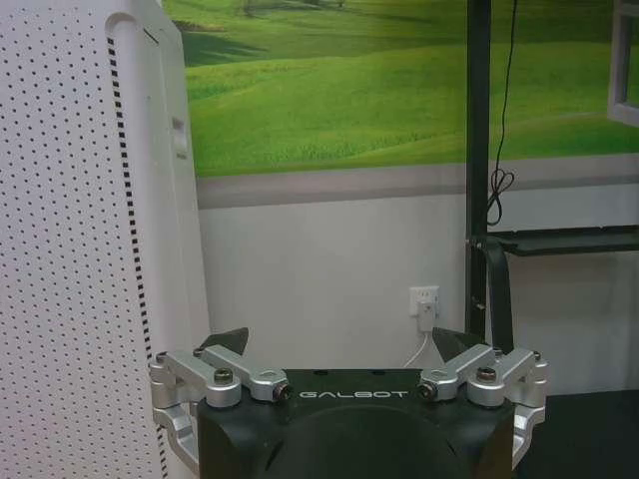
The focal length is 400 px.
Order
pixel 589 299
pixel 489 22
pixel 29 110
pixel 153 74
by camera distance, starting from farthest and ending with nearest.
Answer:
pixel 589 299 → pixel 489 22 → pixel 153 74 → pixel 29 110

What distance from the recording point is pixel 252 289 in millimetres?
1112

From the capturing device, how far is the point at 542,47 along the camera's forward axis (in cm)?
103.8

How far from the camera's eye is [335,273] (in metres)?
1.115

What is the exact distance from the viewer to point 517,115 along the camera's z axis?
1064 mm

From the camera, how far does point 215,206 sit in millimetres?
1068

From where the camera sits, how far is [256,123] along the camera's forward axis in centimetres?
103.8

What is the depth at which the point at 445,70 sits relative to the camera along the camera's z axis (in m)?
1.036

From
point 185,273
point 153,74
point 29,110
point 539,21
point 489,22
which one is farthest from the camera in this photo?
point 539,21

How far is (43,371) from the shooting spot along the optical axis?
0.606 metres

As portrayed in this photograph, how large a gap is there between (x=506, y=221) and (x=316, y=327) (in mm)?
624

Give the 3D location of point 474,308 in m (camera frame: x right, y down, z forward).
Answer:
(0.398, 0.161, 1.015)

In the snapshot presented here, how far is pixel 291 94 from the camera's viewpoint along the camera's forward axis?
103.0 cm

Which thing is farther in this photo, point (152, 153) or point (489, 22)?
point (489, 22)

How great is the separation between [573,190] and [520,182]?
0.158 meters

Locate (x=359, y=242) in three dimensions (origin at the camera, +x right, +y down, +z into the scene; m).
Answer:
(0.110, -0.010, 1.103)

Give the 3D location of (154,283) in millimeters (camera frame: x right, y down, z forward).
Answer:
(-256, 58, 606)

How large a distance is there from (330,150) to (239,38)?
1.205 feet

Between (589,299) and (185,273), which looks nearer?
(185,273)

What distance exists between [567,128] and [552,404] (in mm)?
781

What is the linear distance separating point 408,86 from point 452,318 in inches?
26.19

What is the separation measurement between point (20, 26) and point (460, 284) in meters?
1.092
